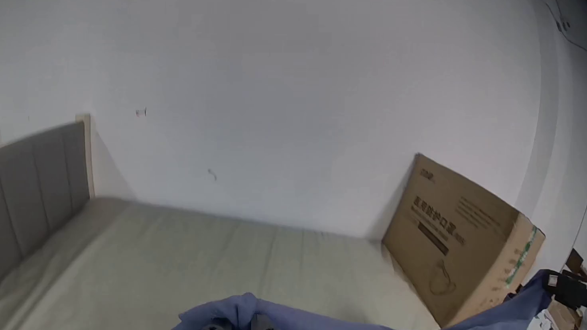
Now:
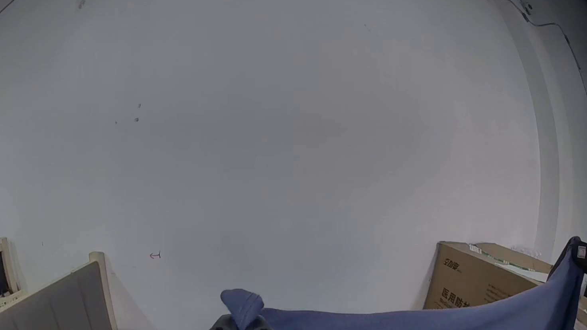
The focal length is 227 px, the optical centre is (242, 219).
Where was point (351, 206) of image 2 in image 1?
[336, 88]
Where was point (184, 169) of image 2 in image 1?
[180, 33]
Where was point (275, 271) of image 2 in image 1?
[256, 135]
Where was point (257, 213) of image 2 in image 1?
[245, 77]
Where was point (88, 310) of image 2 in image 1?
[69, 167]
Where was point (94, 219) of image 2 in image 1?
[84, 83]
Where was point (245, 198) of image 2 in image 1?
[236, 62]
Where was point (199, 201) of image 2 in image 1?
[191, 61]
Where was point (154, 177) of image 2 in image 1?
[150, 40]
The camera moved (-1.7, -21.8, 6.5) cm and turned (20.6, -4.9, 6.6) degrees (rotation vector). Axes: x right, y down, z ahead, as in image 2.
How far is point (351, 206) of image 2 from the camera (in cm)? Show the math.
Match in image 1: (336, 88)
Lens distortion: too large to triangulate
Estimated depth ≈ 79.1 cm
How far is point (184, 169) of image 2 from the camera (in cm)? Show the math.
Match in image 1: (180, 33)
Lens distortion: too large to triangulate
Estimated depth ≈ 80.9 cm
